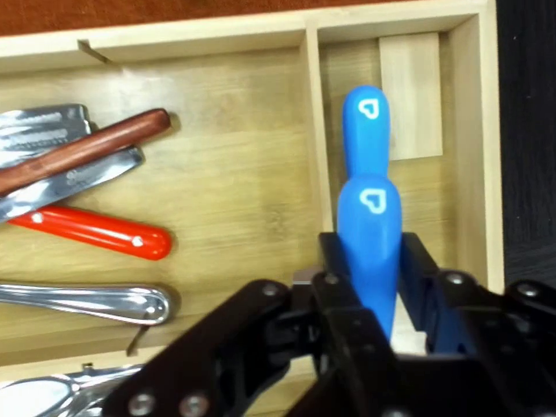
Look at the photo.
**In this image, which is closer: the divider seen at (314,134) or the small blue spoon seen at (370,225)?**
the small blue spoon

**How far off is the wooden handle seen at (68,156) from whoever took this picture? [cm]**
21.5 centimeters

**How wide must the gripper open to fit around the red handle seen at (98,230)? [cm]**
1.7 centimeters

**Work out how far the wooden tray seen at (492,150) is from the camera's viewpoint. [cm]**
20.5 centimeters

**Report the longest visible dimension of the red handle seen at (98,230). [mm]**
77 millimeters

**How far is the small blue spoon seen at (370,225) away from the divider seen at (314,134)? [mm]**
63 millimeters

